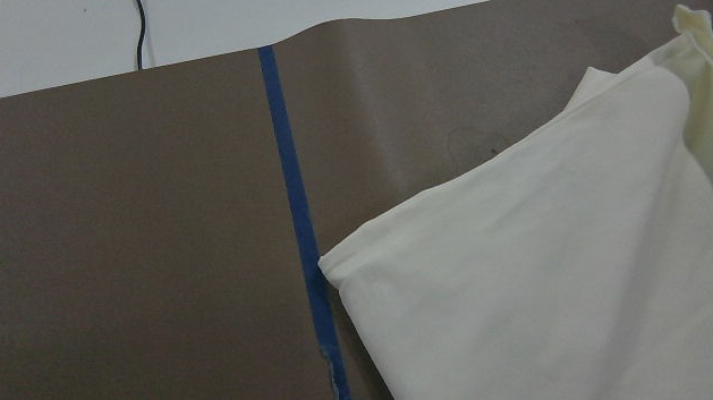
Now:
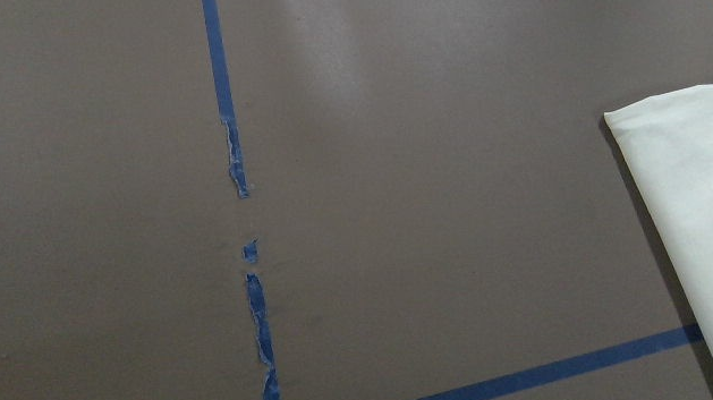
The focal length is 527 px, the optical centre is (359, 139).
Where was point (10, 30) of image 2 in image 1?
[48, 228]
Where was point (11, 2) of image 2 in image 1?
[51, 191]
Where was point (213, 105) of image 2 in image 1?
[308, 326]
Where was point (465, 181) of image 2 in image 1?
out of view
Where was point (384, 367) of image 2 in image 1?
out of view
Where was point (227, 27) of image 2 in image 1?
[318, 211]
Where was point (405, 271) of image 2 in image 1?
out of view
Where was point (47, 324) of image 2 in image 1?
out of view
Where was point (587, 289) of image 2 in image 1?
out of view
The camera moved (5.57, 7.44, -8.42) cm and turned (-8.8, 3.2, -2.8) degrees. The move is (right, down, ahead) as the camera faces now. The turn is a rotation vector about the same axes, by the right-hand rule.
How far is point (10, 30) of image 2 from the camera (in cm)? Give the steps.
In image 1: (48, 228)
Lens distortion: small
Without the rotation = (48, 228) rotated by (8.8, -3.2, 2.8) degrees = (9, 132)
Shift in y = 132 - 30 = 102 px
Pixels from centre = 132 - 139 = -7 px
Depth = (focal length * move down - pixels from centre * move ahead) / shift = (527 * 7.44 - (-7) * (-8.42)) / 102 = (3920.88 - 58.94) / 102 = 3861.94 / 102 = 37.9 cm
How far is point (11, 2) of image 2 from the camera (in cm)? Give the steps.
In image 1: (51, 191)
Lens distortion: small
Without the rotation = (51, 191) rotated by (8.8, -3.2, 2.8) degrees = (10, 94)
Shift in y = 94 - 2 = 92 px
Pixels from centre = 94 - 139 = -45 px
Depth = (focal length * move down - pixels from centre * move ahead) / shift = (527 * 7.44 - (-45) * (-8.42)) / 92 = (3920.88 - 378.9) / 92 = 3541.98 / 92 = 38.5 cm
